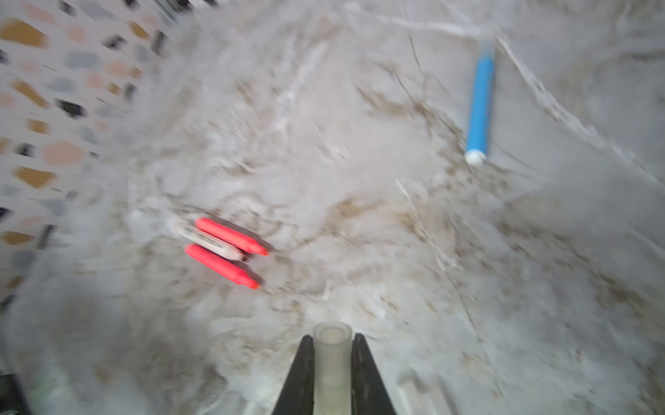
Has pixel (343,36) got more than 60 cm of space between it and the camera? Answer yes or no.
No.
